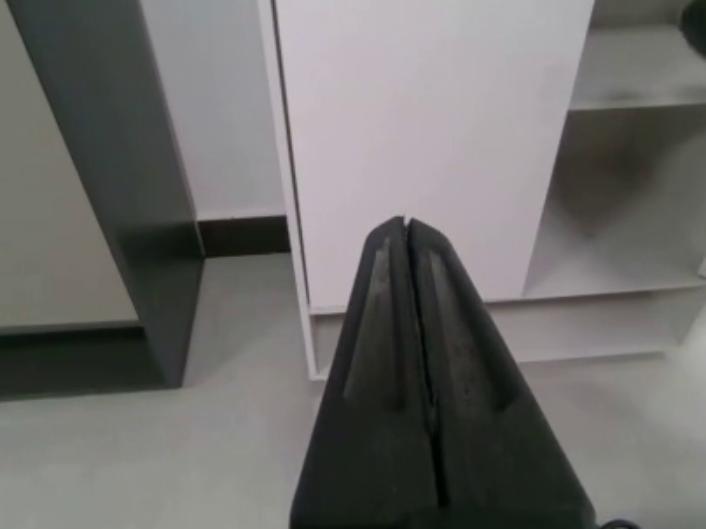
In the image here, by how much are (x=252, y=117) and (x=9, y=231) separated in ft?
1.106

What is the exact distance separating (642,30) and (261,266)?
603mm

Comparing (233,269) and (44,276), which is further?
(233,269)

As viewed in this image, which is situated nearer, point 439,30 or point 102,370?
point 439,30

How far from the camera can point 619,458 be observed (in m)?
0.655

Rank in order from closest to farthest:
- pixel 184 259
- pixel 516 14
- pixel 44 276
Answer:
pixel 516 14, pixel 44 276, pixel 184 259

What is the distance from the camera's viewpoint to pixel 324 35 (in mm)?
442

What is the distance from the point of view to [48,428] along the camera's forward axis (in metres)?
0.693

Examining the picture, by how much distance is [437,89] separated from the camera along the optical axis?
0.476 m

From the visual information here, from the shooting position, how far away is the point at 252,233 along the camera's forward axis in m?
0.886

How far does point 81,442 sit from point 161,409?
0.317 ft

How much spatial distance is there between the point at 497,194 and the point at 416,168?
0.088 metres

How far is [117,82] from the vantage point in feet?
1.921

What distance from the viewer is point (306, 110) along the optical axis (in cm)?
48.4

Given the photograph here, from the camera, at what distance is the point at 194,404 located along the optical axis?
712 millimetres

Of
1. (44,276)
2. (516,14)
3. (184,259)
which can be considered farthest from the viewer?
(184,259)

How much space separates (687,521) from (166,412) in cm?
60.5

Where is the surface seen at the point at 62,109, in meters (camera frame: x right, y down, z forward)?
(-0.239, -0.128, 0.468)

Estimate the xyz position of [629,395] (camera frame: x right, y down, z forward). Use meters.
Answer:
(0.350, 0.166, 0.712)

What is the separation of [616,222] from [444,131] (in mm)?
356

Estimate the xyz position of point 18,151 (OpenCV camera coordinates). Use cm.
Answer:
(-28.4, -9.6, 48.4)

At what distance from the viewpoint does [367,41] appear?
17.57 inches

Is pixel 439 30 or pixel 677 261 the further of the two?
pixel 677 261
